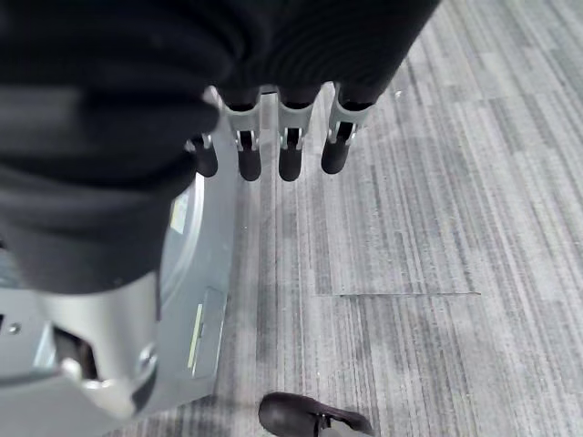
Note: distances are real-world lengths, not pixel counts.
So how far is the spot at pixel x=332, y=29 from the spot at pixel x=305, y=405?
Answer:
About 522 mm
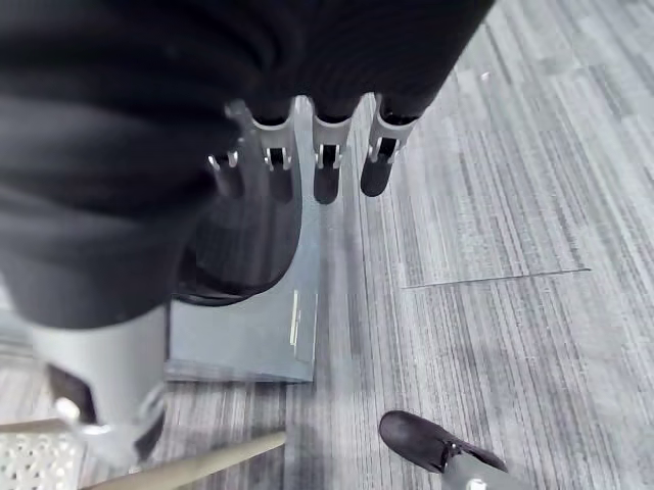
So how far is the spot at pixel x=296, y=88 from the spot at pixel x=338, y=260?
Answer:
About 614 mm
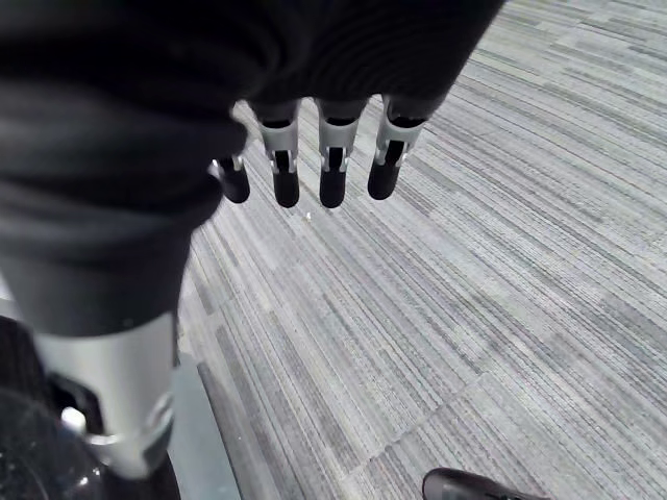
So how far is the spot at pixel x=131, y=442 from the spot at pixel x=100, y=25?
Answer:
About 103 mm
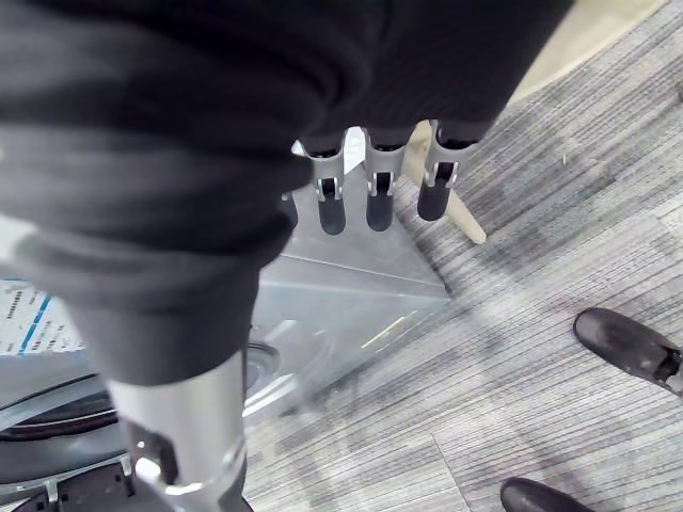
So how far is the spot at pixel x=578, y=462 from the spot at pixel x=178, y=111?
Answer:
About 669 mm
